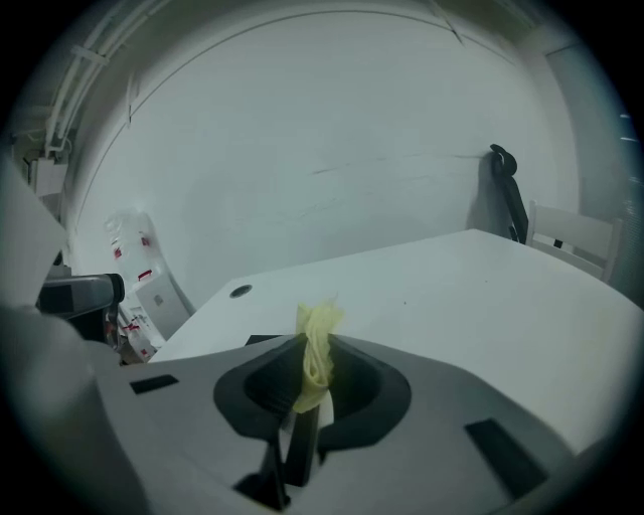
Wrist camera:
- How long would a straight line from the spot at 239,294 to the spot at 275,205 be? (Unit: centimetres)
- 43.7 cm
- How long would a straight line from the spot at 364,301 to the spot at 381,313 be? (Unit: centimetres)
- 4.1 cm
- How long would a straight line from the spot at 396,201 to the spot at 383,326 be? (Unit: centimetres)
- 60.9 cm
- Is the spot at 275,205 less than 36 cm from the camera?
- no
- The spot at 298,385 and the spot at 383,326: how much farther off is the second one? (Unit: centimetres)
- 10.2 cm
